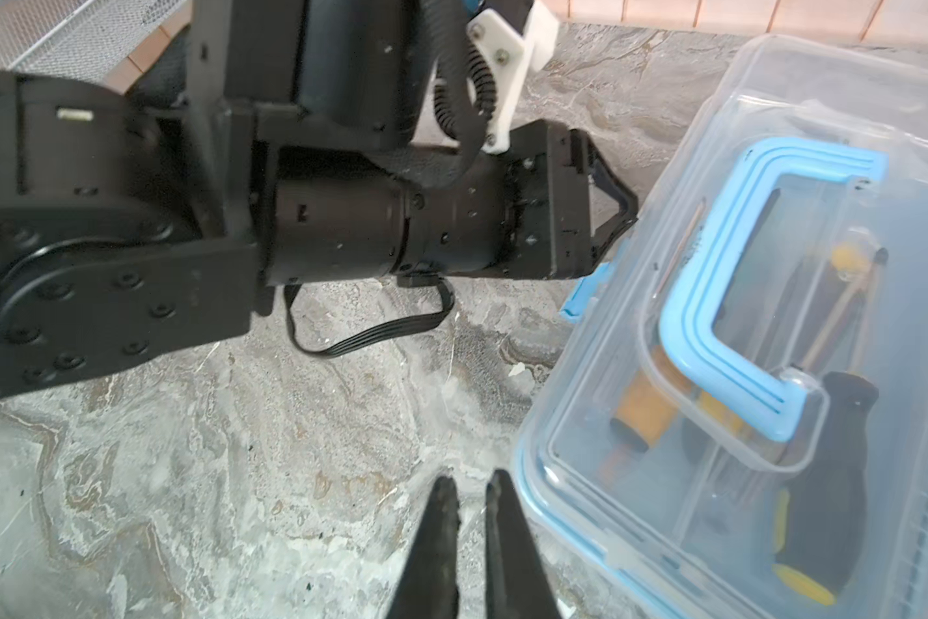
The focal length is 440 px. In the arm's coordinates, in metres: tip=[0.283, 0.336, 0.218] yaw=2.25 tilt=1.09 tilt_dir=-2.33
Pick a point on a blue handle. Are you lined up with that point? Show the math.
Blue handle: pixel (768, 401)
Going straight down, the gripper lands at: (545, 543)
Offset right in the image ≈ 0.087 m
Offset up in the image ≈ 0.029 m
Image right, in the arm's axes = (cos(yaw), sin(yaw)) = (cos(2.25), sin(2.25)) = (-0.628, 0.778)
Image up, in the arm's axes = (-sin(yaw), cos(yaw)) = (-0.778, -0.628)
Move = offset right × image right + offset up × image up = 0.087 × (-0.628, 0.778) + 0.029 × (-0.778, -0.628) = (-0.077, 0.049) m
Target = tip + move = (0.283, 0.336) + (-0.077, 0.049) = (0.206, 0.385) m
Distance to move = √((-0.077)² + 0.049²) = 0.091 m
Lined up (within 0.02 m)? 0.091 ≥ 0.02, so no
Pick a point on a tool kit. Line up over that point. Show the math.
Tool kit: pixel (868, 170)
Going straight down, the gripper lands at: (545, 543)
Offset right in the image ≈ 0.146 m
Offset up in the image ≈ 0.102 m
Image right, in the arm's axes = (cos(yaw), sin(yaw)) = (cos(2.25), sin(2.25)) = (-0.628, 0.778)
Image up, in the arm's axes = (-sin(yaw), cos(yaw)) = (-0.778, -0.628)
Move = offset right × image right + offset up × image up = 0.146 × (-0.628, 0.778) + 0.102 × (-0.778, -0.628) = (-0.171, 0.050) m
Target = tip + move = (0.283, 0.336) + (-0.171, 0.050) = (0.112, 0.386) m
Distance to move = √((-0.171)² + 0.050²) = 0.178 m
Lined up to begin with (within 0.02 m)? 0.178 ≥ 0.02, so no
